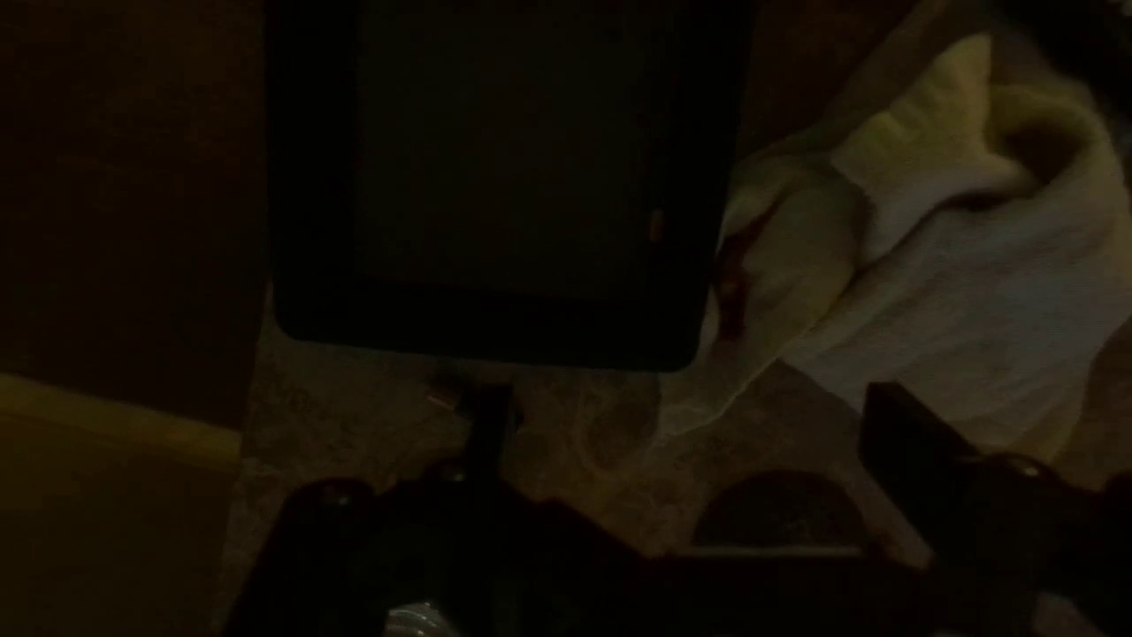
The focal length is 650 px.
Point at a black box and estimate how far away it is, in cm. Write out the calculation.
Pixel: (494, 332)
Edge pixels: (269, 185), (727, 185)
Apparent size = 727 − 269 = 458 px
Real size ≈ 17.3 cm
Depth = focal length × real size / apparent size = 650 × 17.3 / 458 = 24.6 cm
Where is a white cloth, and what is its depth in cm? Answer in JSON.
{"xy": [964, 256], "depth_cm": 24.8}
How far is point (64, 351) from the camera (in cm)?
87.7
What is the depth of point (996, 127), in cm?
23.3
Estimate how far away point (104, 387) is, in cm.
89.0
